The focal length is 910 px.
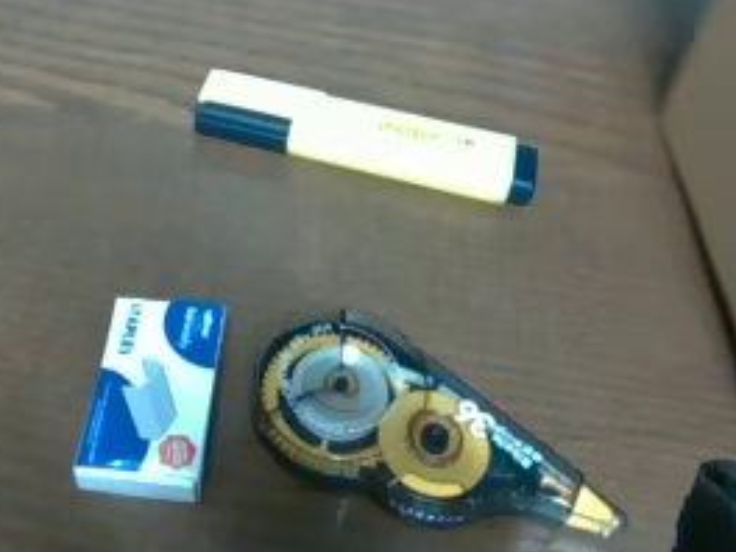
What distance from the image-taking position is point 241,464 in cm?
23.9

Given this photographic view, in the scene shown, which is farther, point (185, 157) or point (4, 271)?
point (185, 157)

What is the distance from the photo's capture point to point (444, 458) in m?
0.24

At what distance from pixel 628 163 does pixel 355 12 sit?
0.401 ft

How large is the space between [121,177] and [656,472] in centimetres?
18.2

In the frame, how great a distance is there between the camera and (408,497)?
23.3 cm

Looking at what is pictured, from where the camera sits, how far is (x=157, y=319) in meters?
0.24

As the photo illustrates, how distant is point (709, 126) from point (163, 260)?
0.602 ft

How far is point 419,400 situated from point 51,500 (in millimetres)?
97

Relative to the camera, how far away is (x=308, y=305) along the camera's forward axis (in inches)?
10.77

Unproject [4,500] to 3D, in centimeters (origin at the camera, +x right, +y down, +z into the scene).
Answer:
(-9.1, 5.6, 22.2)

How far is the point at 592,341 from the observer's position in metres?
0.28

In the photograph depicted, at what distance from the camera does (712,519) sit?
0.10 metres

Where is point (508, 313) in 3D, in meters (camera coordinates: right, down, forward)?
(0.041, 0.011, 0.284)

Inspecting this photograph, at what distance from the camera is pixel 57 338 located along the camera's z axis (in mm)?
252

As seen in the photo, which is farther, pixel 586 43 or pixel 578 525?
pixel 586 43

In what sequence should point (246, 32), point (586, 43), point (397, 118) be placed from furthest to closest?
point (586, 43) > point (246, 32) > point (397, 118)

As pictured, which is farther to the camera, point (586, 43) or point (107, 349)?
point (586, 43)

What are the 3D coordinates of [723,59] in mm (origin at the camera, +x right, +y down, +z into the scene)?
(113, -70, 300)

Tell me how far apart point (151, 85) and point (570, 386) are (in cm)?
17.7

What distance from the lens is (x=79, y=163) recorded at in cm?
29.3

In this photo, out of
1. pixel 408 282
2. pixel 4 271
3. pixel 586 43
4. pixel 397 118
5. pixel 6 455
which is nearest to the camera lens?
pixel 6 455
